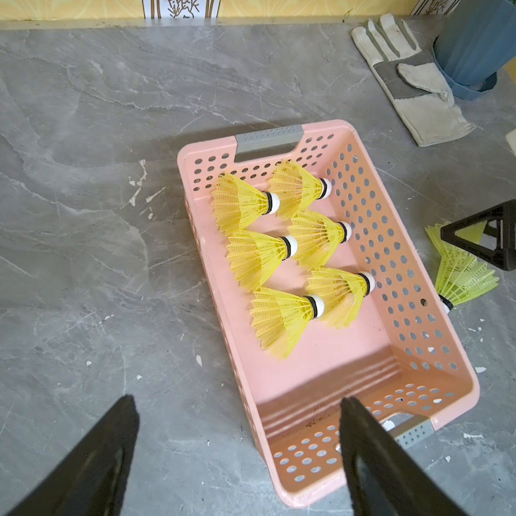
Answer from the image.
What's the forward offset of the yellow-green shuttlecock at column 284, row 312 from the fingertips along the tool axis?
0.17 m

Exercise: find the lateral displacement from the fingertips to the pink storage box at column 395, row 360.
right by 0.19 m

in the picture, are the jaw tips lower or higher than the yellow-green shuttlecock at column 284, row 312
lower

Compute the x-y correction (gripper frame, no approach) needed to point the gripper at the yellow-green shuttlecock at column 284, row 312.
right by 0.05 m; down by 0.09 m

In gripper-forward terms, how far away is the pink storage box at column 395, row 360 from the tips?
0.19 m

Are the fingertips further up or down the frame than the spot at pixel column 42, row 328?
down

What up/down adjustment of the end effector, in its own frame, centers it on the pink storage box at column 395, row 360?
down by 0.18 m

